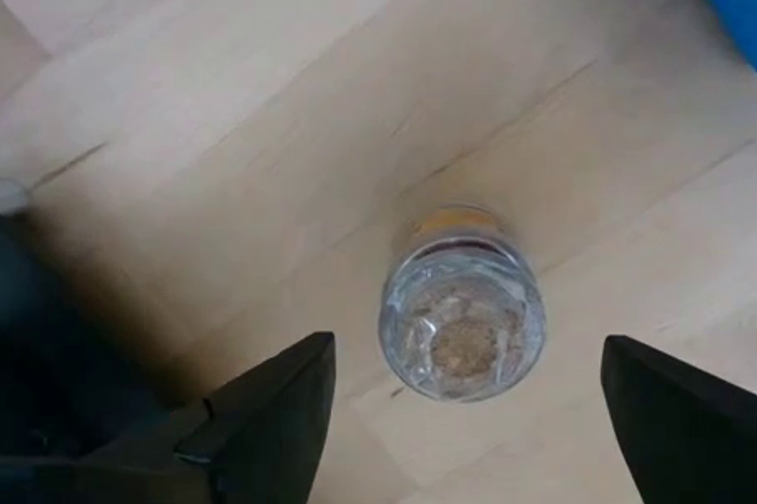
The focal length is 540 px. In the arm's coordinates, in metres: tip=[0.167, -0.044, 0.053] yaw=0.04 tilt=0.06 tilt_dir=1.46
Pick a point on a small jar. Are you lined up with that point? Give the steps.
Small jar: pixel (461, 325)
Spot straight below the gripper: (463, 335)
Gap right in the picture ≈ -0.001 m
Gap up in the picture ≈ 0.002 m
Picture right, in the arm's axes = (cos(yaw), sin(yaw)) = (cos(0.04), sin(0.04)) = (0.999, 0.040)
Picture up, in the arm's axes = (-sin(yaw), cos(yaw)) = (-0.040, 0.999)
Move = gap right · picture right + gap up · picture up = -0.001 · (0.999, 0.040) + 0.002 · (-0.040, 0.999) = (-0.001, 0.002) m
Goal = tip + move = (0.167, -0.044) + (-0.001, 0.002) = (0.166, -0.042) m
Length of the move = √((-0.001)² + 0.002²) = 0.002 m
Lined up (within 0.02 m)? 0.002 < 0.02, so yes
